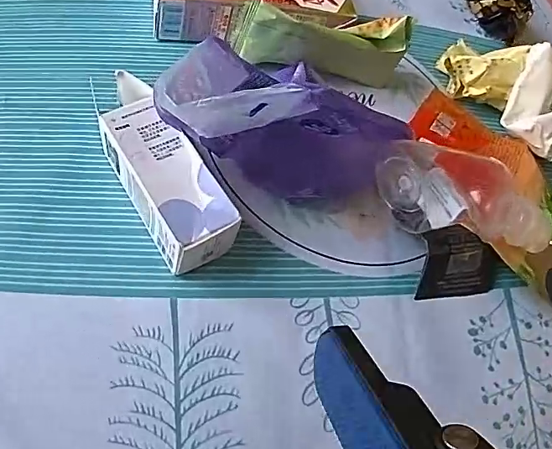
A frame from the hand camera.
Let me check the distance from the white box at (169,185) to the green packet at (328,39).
approximately 13.9 centimetres
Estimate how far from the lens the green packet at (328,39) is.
approximately 29.8 centimetres
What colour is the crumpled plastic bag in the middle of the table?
Purple
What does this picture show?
A gripper's blue and black finger reaches toward a table with a patterned cloth, where a small box, a crumpled plastic bag, a clear plastic bottle and various wrappers are scattered.
